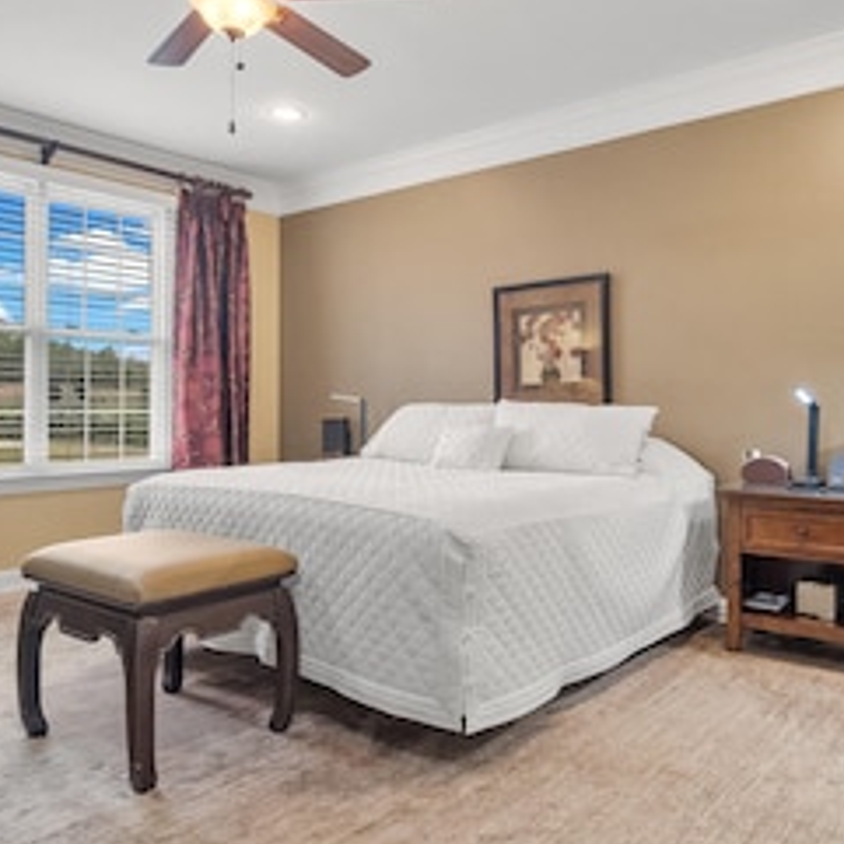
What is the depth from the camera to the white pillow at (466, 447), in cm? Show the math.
Edge pixels: (437, 444), (508, 449)
True span across the view ≈ 33.8 cm
Span in pixels = √((508 - 437)² + (449 - 444)²) = 71 px
Focal length ≈ 800 px
Depth = focal length · true span / span in pixels = 800 · 33.8 / 71 = 380.8 cm
